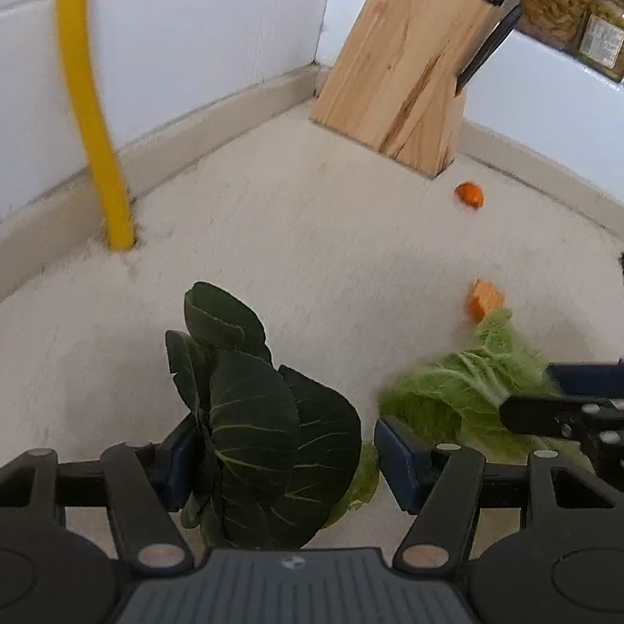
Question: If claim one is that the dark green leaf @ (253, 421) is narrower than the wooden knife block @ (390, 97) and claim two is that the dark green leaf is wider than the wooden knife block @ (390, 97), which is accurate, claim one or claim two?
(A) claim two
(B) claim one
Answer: B

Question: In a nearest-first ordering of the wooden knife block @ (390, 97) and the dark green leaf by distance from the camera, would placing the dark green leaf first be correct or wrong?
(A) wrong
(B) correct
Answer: B

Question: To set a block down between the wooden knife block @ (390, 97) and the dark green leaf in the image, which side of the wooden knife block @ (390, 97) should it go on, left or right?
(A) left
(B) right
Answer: A

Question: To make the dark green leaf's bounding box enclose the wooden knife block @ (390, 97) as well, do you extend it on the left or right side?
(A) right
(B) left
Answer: A

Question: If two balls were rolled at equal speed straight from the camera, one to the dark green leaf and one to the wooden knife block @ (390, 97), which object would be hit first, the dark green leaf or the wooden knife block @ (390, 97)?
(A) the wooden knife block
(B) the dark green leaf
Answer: B

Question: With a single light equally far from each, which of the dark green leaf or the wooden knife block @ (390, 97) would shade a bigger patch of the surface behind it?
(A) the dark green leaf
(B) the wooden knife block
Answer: B

